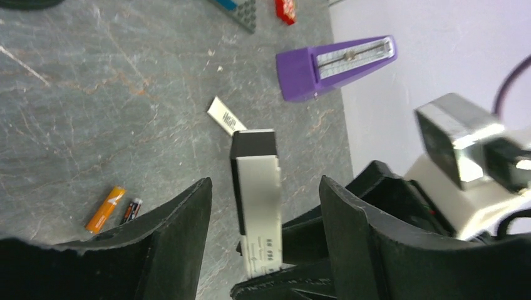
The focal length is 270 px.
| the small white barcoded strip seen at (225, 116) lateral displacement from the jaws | 5.8cm to the left. |
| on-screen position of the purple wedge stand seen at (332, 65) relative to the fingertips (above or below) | Above. |
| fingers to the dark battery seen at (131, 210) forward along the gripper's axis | 3.9cm. |
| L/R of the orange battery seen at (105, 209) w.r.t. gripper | Left. |
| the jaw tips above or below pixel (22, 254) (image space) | Above. |
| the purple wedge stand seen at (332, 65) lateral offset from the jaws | 11.6cm to the right. |
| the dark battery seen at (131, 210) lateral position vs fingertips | 12.9cm to the left. |
